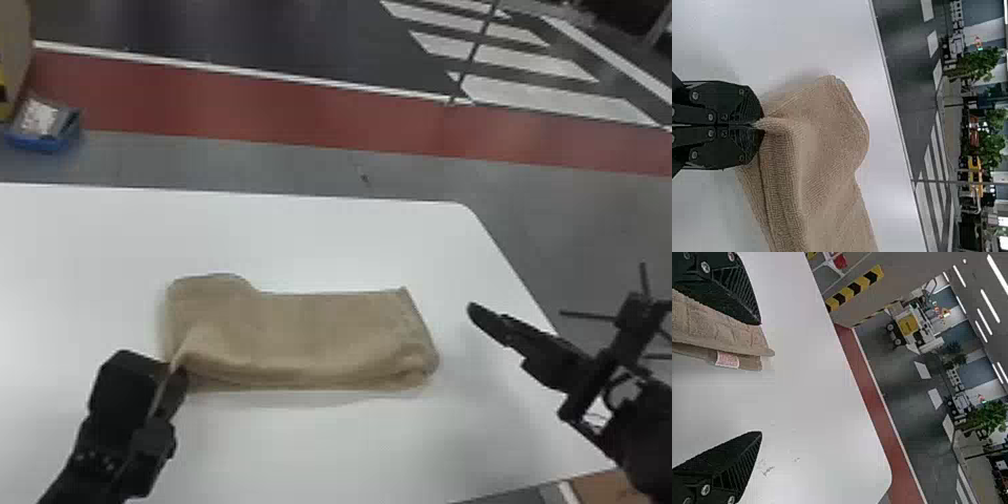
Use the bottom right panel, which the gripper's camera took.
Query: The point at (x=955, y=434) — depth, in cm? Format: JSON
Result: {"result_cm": 706.9}
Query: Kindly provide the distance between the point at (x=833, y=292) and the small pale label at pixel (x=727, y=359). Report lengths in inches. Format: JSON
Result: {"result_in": 87.4}
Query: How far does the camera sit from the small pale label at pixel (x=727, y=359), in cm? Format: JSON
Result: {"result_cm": 27.9}
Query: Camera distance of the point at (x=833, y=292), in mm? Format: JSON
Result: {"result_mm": 2328}
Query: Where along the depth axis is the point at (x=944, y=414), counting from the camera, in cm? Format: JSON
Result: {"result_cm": 702.5}
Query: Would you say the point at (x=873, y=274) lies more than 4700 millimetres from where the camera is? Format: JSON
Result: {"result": false}
